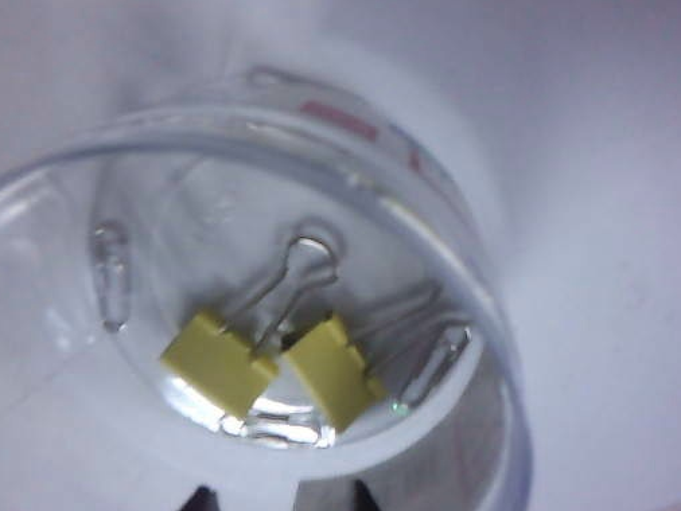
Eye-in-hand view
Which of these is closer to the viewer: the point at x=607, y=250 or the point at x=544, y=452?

The point at x=607, y=250

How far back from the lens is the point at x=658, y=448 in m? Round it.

0.16m

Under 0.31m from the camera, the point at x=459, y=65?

Yes

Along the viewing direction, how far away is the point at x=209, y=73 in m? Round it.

0.14m

